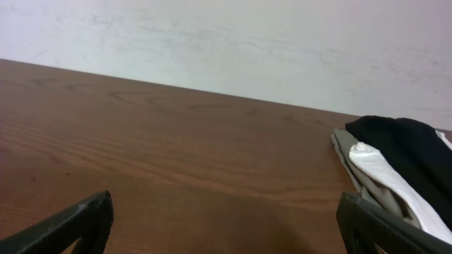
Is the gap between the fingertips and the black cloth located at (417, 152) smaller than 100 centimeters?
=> yes
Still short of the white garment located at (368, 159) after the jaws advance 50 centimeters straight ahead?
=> no
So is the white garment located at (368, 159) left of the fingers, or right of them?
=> right
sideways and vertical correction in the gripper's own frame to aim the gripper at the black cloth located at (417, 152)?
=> 31.5 centimeters to the right, then 12.3 centimeters down
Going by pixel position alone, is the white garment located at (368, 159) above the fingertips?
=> yes
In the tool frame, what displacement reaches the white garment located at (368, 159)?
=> 23.5 centimeters to the right, then 13.3 centimeters down, then 24.7 centimeters forward
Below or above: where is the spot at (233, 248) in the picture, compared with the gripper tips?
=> below
